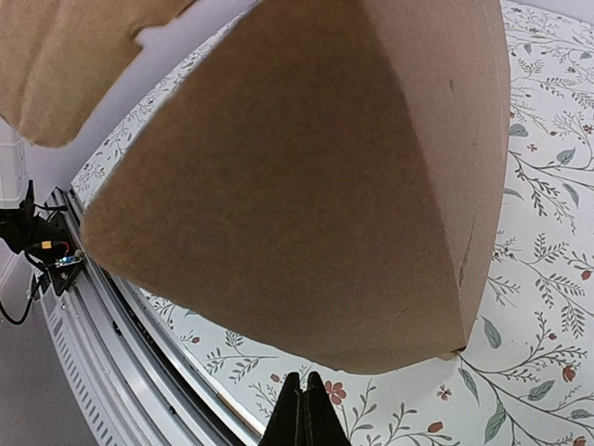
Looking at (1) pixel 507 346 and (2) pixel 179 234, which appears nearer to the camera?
(2) pixel 179 234

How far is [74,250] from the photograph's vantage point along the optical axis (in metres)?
0.399

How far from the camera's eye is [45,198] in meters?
0.551

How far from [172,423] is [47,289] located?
338mm

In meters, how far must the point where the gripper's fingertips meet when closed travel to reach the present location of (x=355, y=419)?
0.142

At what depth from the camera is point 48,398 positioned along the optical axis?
11.40 inches

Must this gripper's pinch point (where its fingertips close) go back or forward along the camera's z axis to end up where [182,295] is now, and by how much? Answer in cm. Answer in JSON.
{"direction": "back", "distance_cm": 3.1}

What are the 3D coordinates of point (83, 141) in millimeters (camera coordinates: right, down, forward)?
(-462, -170, 557)

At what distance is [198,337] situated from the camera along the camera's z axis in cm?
27.1

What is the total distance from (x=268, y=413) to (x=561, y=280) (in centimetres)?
25.5

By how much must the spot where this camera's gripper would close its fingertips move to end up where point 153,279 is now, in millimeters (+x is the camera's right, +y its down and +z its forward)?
(-29, -41, -37)

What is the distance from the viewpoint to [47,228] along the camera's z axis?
38.8cm

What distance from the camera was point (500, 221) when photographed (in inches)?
9.00

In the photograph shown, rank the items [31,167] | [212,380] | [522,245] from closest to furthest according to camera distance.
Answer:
1. [522,245]
2. [212,380]
3. [31,167]

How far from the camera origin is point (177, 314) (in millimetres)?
290

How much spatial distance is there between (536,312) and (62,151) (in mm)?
796

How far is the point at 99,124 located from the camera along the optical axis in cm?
56.9

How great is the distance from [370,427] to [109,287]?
0.342m

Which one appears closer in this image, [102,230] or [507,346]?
[102,230]

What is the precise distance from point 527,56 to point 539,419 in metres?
0.415

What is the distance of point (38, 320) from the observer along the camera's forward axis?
368mm

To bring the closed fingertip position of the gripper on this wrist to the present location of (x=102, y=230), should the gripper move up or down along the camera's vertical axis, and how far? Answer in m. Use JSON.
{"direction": "up", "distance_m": 0.051}

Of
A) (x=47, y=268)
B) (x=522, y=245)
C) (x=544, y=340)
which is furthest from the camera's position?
(x=47, y=268)

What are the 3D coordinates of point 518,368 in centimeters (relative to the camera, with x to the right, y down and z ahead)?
(15.7, 10.5, 17.1)

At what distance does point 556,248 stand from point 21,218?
0.611 meters

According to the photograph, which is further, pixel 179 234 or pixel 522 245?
pixel 522 245

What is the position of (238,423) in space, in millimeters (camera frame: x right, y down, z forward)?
(-49, 168, 224)
